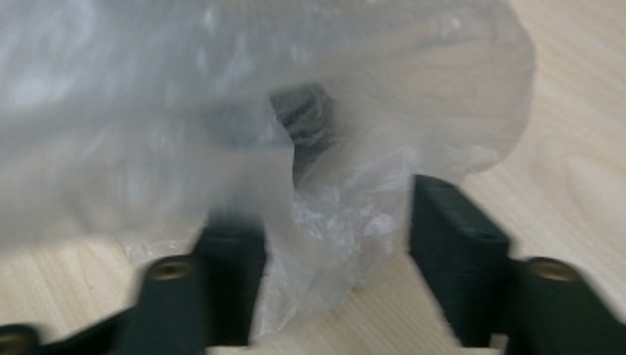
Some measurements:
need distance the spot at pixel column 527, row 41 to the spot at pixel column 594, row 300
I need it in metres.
0.169

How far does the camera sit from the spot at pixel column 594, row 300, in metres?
0.063

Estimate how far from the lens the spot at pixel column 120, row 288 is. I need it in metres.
0.173

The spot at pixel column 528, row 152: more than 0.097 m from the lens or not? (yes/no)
Yes.

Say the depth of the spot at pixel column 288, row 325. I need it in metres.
0.161

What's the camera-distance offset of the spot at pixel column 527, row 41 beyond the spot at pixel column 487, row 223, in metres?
0.115

